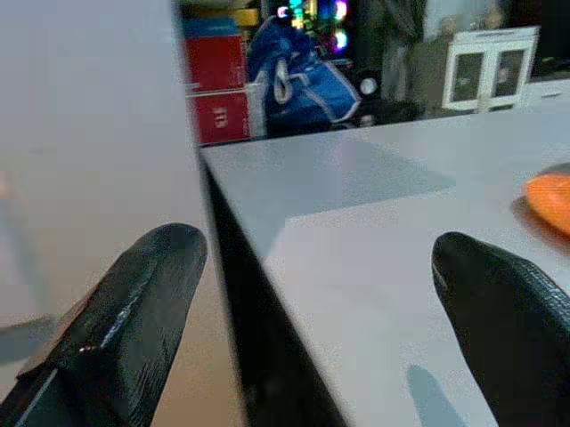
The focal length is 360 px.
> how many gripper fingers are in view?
Two gripper fingers are visible.
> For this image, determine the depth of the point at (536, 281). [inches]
2.7 inches
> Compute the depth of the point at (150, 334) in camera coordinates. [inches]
2.7 inches
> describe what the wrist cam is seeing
Two black gripper fingers are over a pale tabletop with an orange object at the right edge, and a cluttered room with a blue bag, red boxes and a white cabinet is in the background.
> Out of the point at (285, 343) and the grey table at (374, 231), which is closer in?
the point at (285, 343)
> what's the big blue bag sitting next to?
It's next to the stacked red boxes.
